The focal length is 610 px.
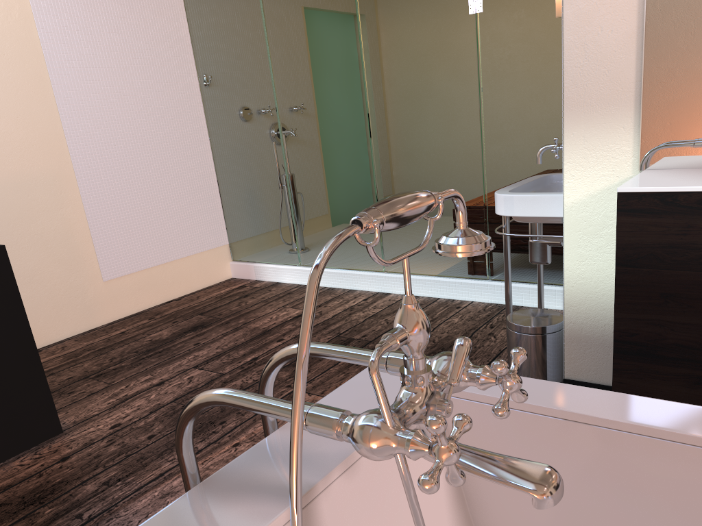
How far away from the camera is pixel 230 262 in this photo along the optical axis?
180 inches

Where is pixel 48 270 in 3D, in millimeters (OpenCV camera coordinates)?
(-1709, -93, 3431)

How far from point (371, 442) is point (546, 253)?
7.23ft

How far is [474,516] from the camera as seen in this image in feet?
3.42

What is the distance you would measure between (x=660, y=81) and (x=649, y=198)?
456 mm

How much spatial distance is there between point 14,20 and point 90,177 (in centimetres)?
88

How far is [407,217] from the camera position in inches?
22.0

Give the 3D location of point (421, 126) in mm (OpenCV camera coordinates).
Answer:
(393, -891, 3362)

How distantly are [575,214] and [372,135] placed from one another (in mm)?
1786

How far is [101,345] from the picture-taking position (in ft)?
11.1

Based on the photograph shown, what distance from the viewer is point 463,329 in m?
3.08

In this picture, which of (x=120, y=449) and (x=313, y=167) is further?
(x=313, y=167)

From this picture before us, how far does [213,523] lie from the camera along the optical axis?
71 centimetres

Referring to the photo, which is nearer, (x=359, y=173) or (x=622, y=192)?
(x=622, y=192)

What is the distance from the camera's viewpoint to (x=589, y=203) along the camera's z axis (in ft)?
6.46

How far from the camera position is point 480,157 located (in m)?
3.22

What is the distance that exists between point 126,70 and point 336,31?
133 centimetres

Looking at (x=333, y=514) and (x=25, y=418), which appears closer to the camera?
(x=333, y=514)

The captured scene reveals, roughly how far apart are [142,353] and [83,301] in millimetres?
706

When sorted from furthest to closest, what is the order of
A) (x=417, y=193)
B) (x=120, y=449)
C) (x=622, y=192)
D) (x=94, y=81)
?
(x=94, y=81) → (x=120, y=449) → (x=622, y=192) → (x=417, y=193)

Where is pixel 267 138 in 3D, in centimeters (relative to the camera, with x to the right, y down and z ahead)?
(-55, -99, 401)

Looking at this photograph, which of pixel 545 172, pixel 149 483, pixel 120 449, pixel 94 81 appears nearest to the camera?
pixel 149 483

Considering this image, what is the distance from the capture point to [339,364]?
9.20 feet
